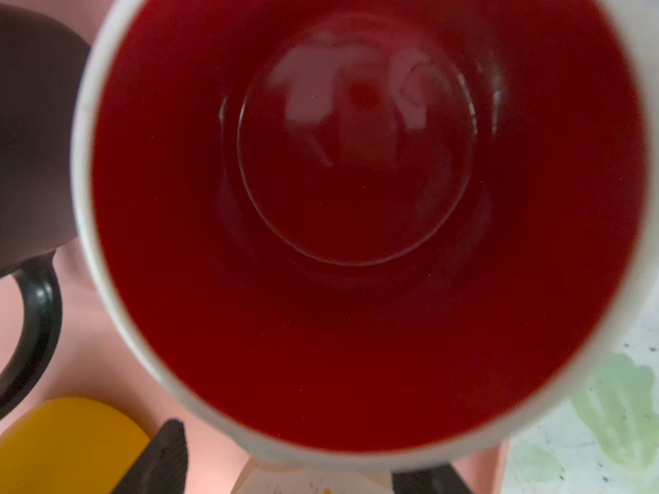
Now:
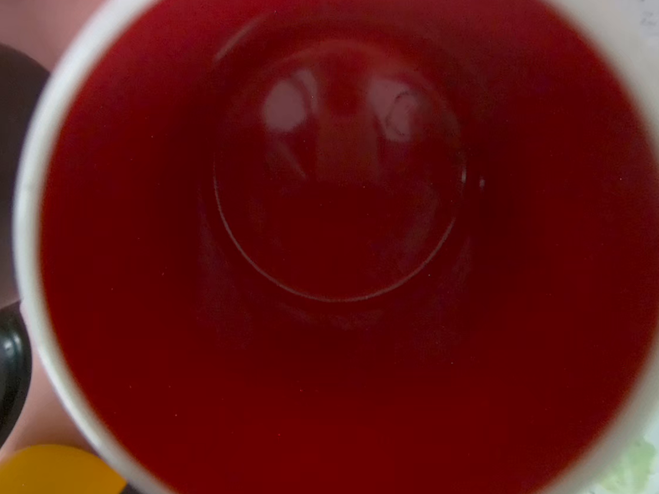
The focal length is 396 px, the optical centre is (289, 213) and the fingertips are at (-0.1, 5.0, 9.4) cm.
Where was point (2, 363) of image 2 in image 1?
[35, 311]
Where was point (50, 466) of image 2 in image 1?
[76, 415]
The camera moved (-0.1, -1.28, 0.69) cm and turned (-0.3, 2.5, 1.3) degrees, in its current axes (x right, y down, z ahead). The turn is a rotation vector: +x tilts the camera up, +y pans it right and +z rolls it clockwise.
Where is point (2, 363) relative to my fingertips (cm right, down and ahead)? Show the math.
Same point in image 1: (35, 311)
Lens distortion: small
With the camera's turn undone = (35, 311) rotated by (0.3, -2.5, -1.3) degrees = (13, 318)
Disparity in y = 318 - 363 = -45 px
Pixels from centre = 318 - 213 = 105 px
Depth = (focal length * move down - pixels from centre * move ahead) / disparity = (396 * (-1.28) - 105 * 0.69) / (-45) = (-506.88 - 72.45) / (-45) = -579.33 / (-45) = 12.9 cm
Right of the camera ≈ -9.4 cm
Down from the camera ≈ 4.5 cm
Offset = (right, down, depth) - fingertips = (-9.4, 4.5, 12.9) - (-0.1, 5.0, 9.4) = (-9.3, -0.5, 3.5) cm
Would the fingertips close on that exact spot? no
